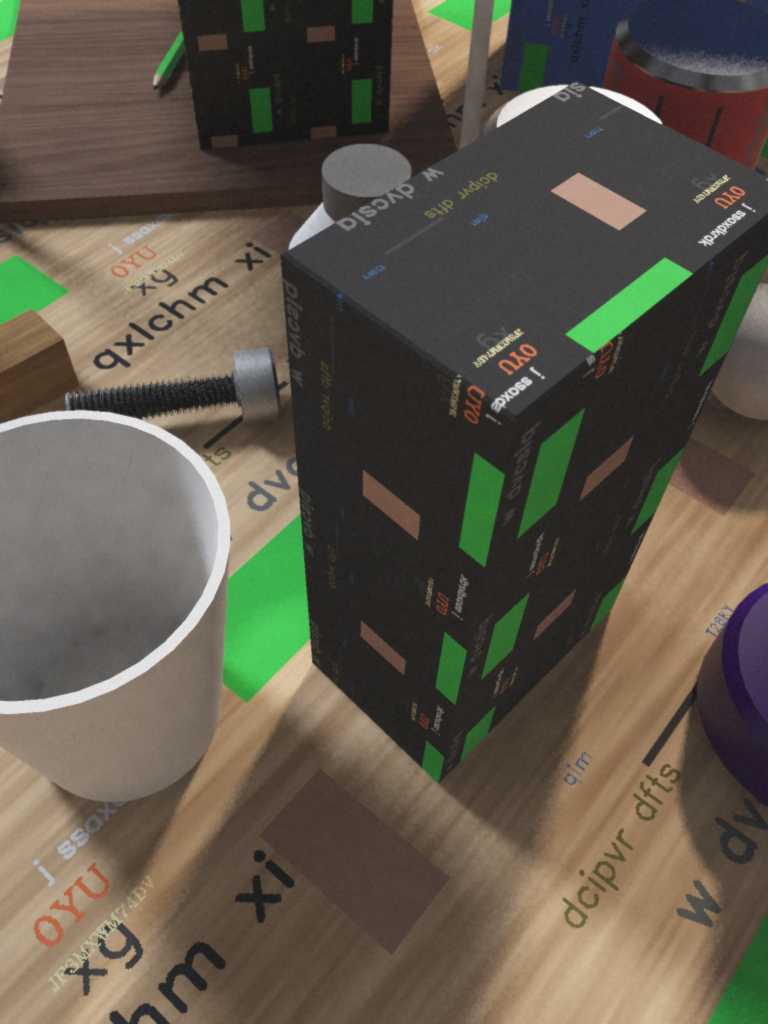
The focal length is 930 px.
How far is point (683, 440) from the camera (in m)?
0.264
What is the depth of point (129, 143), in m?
0.492
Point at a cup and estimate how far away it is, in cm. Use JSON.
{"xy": [108, 601], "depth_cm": 32.0}
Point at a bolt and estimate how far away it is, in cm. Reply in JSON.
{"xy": [152, 401], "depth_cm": 37.7}
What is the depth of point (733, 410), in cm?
39.5
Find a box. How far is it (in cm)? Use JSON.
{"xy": [504, 401], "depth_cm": 16.3}
